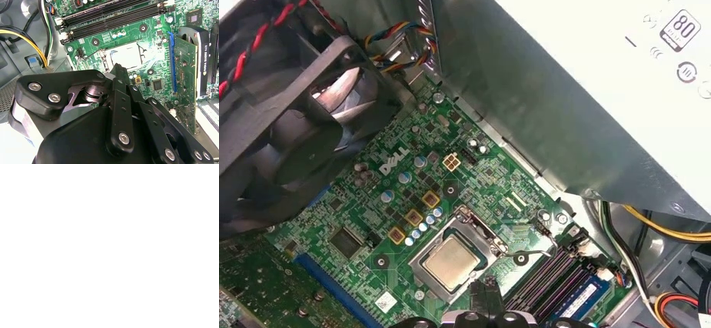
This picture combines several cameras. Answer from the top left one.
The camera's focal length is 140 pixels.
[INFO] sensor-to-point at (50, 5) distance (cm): 18
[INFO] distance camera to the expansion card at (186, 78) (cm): 18
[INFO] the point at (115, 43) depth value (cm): 21
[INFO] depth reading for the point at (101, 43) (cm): 22
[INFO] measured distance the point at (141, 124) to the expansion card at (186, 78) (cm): 13
